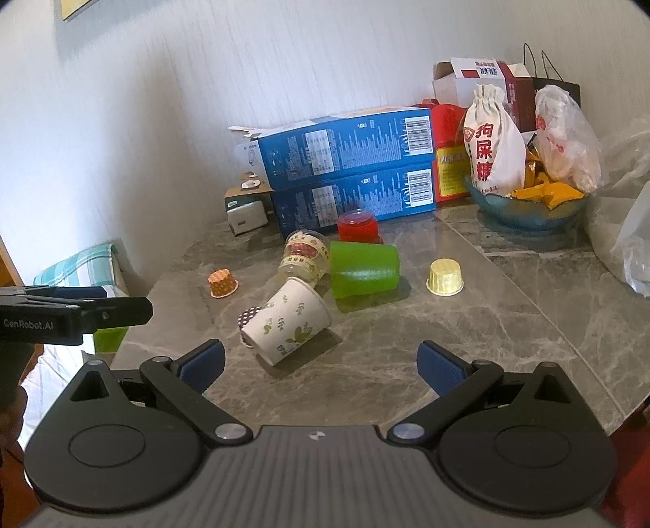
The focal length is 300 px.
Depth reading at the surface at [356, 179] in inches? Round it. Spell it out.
twenty-one inches
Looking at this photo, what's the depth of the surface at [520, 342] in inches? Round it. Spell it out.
eleven inches
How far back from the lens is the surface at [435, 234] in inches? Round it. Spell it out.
twenty inches
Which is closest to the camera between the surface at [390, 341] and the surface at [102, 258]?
the surface at [390, 341]
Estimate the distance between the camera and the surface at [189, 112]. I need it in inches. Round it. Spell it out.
twenty-seven inches
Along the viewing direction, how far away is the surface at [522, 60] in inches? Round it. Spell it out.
twenty-five inches
